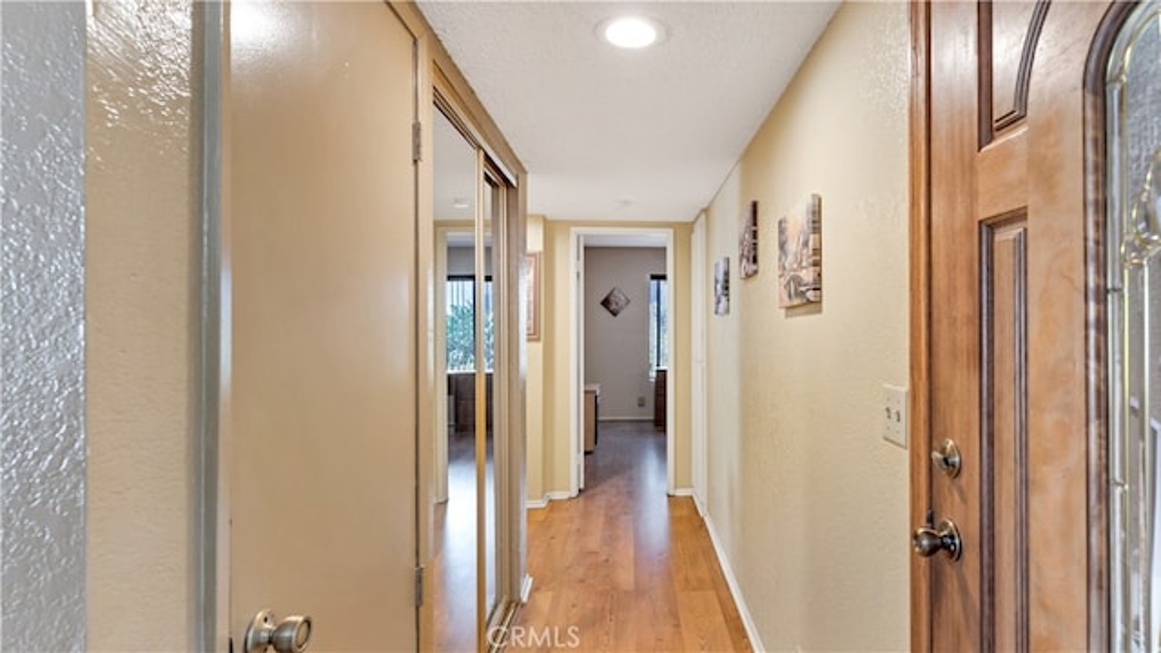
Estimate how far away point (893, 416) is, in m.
1.122
